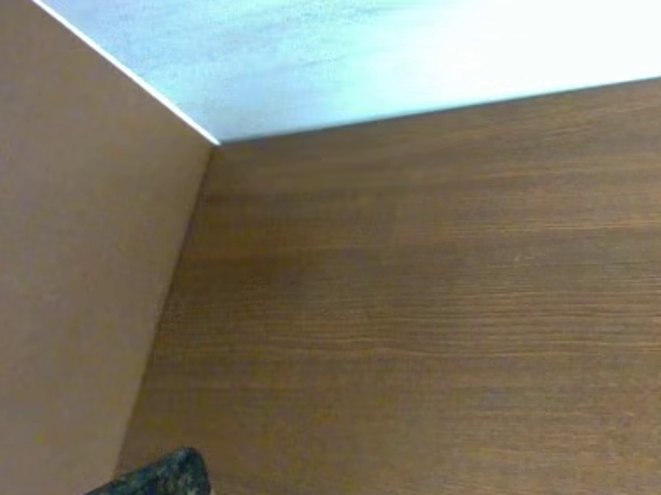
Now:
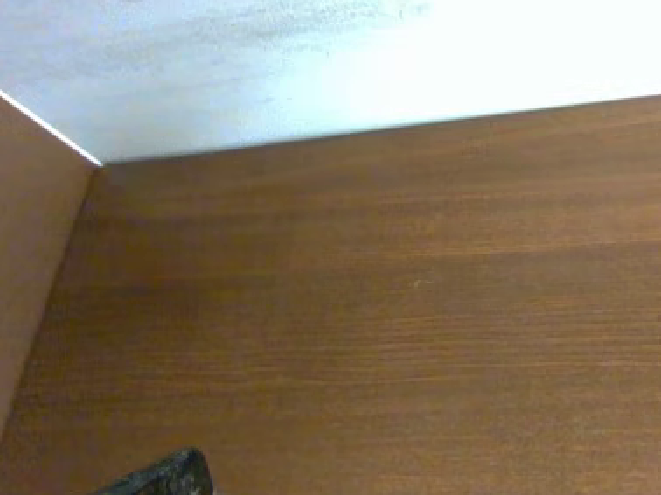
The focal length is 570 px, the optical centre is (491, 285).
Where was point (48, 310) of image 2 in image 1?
[175, 279]
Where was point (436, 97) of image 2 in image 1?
[538, 68]
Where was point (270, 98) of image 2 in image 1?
[374, 75]
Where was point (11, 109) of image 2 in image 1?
[145, 93]
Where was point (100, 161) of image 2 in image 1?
[218, 140]
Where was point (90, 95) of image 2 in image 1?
[211, 77]
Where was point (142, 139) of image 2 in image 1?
[256, 118]
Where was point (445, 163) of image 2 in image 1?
[545, 137]
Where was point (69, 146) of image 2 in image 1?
[191, 126]
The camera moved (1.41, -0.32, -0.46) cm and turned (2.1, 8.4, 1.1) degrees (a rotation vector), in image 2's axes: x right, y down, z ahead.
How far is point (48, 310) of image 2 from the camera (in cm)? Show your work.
Match in image 1: (175, 279)
Lens distortion: too large to triangulate
Depth ≈ 55.1 cm
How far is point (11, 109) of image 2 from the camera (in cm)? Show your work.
Match in image 1: (145, 93)
Lens distortion: too large to triangulate
Depth ≈ 53.9 cm
